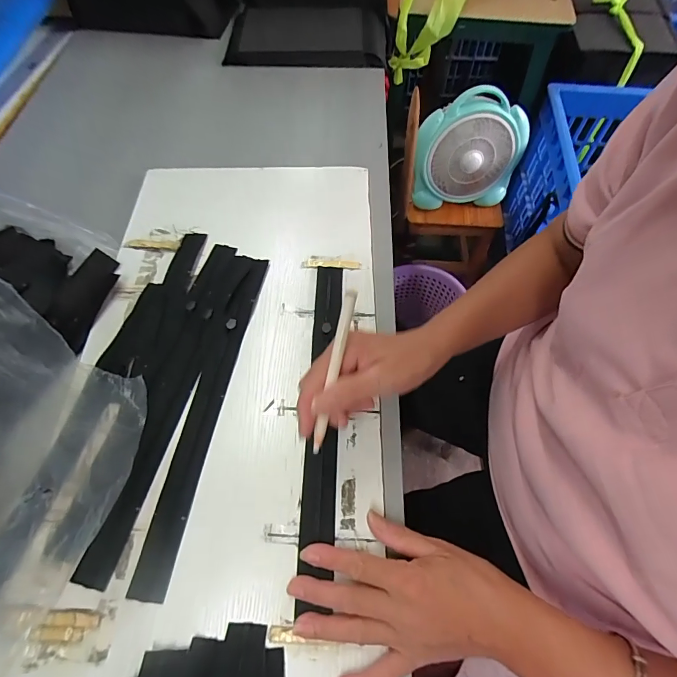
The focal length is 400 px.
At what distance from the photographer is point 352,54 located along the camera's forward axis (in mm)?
684

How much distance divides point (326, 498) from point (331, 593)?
74mm

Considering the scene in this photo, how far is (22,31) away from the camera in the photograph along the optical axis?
2.474 feet

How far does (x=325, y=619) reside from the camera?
1.003 ft

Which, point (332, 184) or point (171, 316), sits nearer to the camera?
point (171, 316)

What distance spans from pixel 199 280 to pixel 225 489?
0.243 m

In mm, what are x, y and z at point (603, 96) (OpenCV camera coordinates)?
(615, -563, 929)

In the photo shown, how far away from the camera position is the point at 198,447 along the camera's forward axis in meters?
0.380

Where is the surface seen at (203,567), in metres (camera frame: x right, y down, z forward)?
(-0.112, 0.191, 0.334)

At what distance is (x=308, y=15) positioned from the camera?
76.7cm

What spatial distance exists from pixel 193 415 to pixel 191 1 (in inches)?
30.03

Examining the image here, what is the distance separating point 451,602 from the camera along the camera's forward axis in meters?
0.287

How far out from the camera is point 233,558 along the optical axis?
1.105 feet

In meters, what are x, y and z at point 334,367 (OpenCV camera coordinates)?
(-0.003, 0.023, 0.308)

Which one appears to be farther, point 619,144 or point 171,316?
point 171,316

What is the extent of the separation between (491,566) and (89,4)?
1060 millimetres

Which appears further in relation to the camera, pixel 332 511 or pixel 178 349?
pixel 178 349

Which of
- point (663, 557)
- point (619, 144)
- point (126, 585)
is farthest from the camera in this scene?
point (126, 585)

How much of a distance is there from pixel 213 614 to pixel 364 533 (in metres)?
0.135

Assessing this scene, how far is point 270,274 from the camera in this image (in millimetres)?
474

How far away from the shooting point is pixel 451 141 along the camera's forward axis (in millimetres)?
834

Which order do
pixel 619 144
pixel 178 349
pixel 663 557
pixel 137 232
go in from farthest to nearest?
pixel 137 232
pixel 178 349
pixel 619 144
pixel 663 557

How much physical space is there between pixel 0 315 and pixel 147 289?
175 mm
